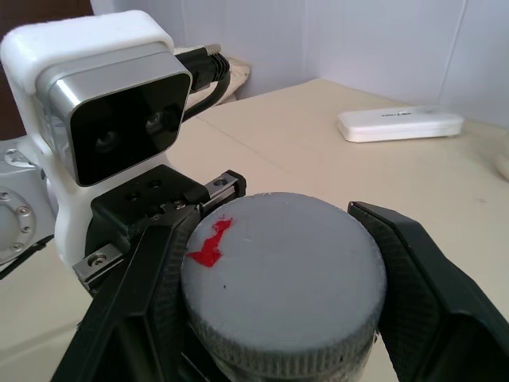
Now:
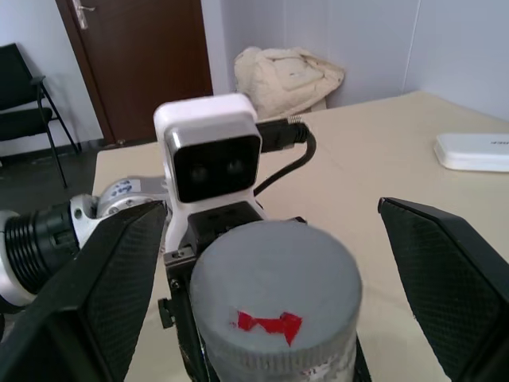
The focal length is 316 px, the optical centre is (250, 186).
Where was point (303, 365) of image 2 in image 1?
moved
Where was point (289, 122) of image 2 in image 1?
moved
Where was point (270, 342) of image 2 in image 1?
moved
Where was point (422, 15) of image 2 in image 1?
[311, 8]
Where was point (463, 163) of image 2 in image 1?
[363, 136]
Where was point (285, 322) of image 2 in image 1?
moved
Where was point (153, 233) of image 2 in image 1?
on the gripper
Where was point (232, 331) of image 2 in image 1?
moved
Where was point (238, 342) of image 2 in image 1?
moved
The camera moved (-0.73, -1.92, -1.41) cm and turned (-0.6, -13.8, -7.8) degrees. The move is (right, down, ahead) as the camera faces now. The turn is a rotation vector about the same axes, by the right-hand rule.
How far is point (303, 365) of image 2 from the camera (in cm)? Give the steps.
In image 1: it moved, so can't triangulate
Estimated depth ≈ 6.6 cm
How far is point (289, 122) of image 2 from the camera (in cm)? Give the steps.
In image 1: it moved, so can't triangulate
Estimated depth ≈ 16.9 cm
